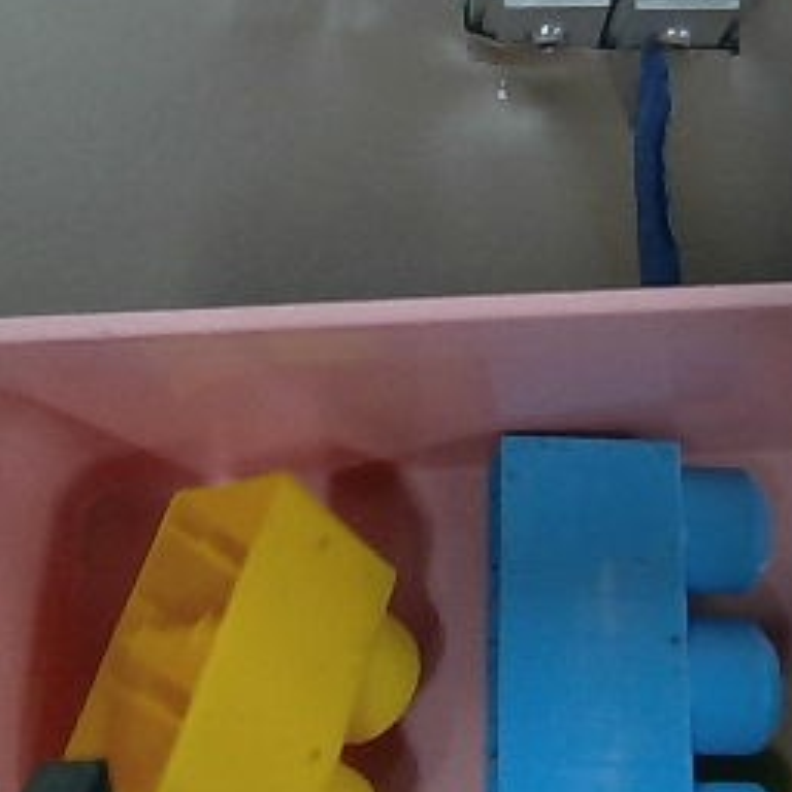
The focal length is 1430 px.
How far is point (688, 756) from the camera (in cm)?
27.6
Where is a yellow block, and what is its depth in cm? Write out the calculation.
Location: (261, 660)
Opposite edges: (119, 628), (376, 736)
Span in the image = sqrt((376 - 119)^2 + (736 - 628)^2) = 279 px
True span: about 5.6 cm
Depth = focal length * true span / span in the image = 1430 * 5.6 / 279 = 28.7 cm
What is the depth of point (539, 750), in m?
0.27
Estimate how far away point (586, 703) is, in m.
0.28
